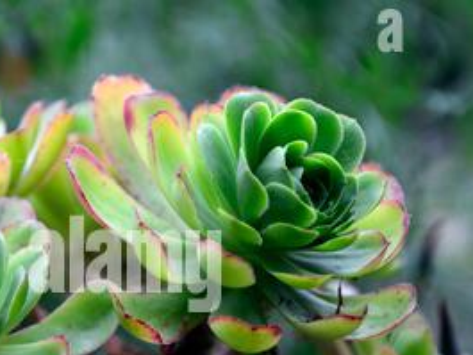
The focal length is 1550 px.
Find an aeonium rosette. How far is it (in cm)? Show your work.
Location: (247, 216)
Endpoints: (97, 123), (404, 316)
Apparent size = √((404 - 97)² + (316 - 123)²) = 363 px
True size ≈ 13.5 cm
Distance = focal length × true size / apparent size = 1550 × 13.5 / 363 = 57.6 cm
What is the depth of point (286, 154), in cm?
56.7
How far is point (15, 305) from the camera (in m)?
0.567
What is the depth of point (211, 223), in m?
0.592
